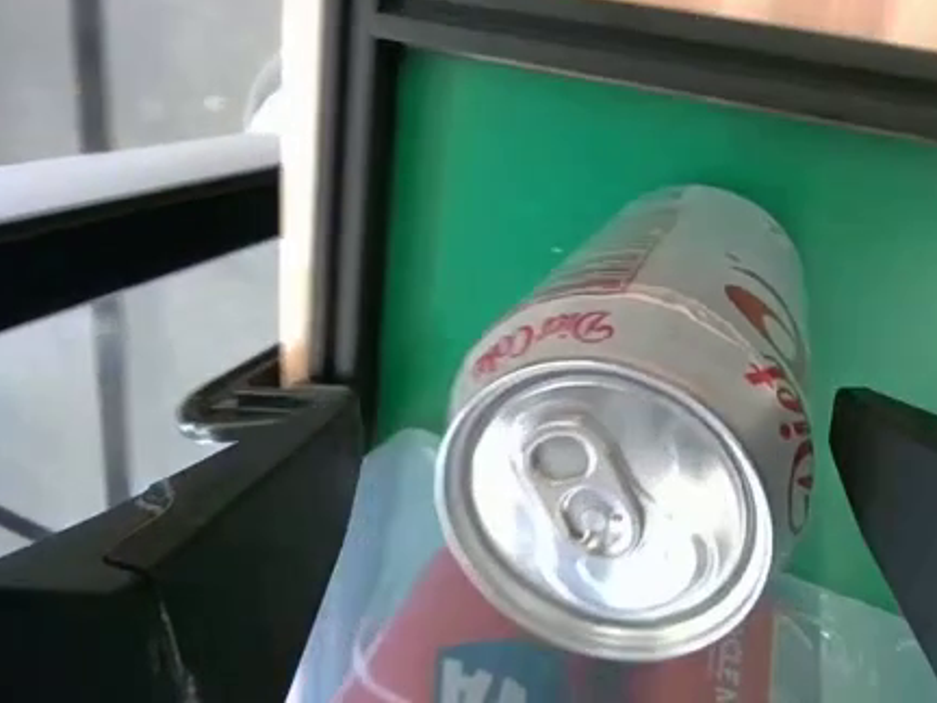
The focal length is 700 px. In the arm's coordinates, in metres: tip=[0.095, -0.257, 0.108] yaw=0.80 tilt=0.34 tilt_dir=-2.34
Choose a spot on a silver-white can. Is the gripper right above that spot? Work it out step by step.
Silver-white can: pixel (640, 474)
Spot straight below the gripper: (615, 430)
Gap right in the image: about 0.005 m
Gap up in the image: about -0.005 m
Image right, in the arm's axes = (cos(yaw), sin(yaw)) = (cos(0.80), sin(0.80)) = (0.697, 0.717)
Image up, in the arm's axes = (-sin(yaw), cos(yaw)) = (-0.717, 0.697)
Move = gap right * image right + gap up * image up = 0.005 * (0.697, 0.717) + (-0.005) * (-0.717, 0.697) = (0.007, 0.000) m
Goal = tip + move = (0.095, -0.257) + (0.007, 0.000) = (0.102, -0.257) m
Distance to move = sqrt(0.007^2 + 0.000^2) = 0.007 m
Lined up (within 0.02 m)? 0.007 < 0.02, so yes
